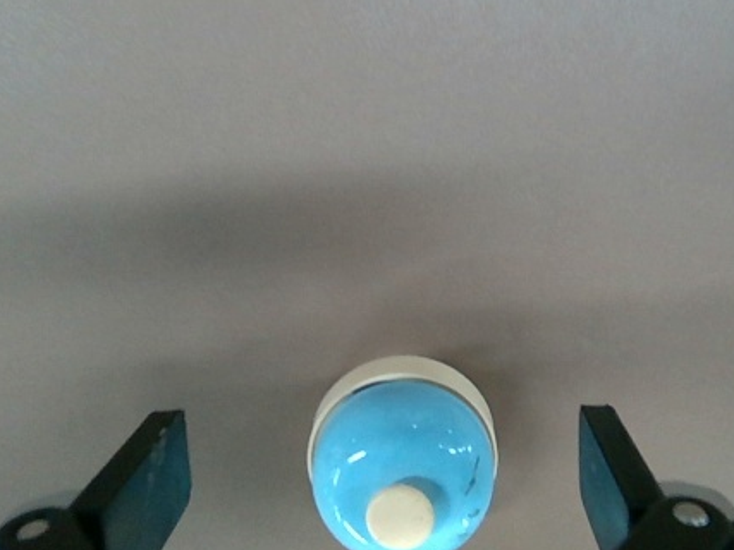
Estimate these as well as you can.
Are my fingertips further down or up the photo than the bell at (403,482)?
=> Up.
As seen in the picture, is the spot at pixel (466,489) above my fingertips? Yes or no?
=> No.
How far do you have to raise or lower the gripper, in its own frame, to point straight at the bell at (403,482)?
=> Down by 3.0 centimeters.
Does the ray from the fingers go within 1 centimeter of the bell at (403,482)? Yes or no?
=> No.
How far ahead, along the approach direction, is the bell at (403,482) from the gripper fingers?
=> Approx. 2.2 centimeters.
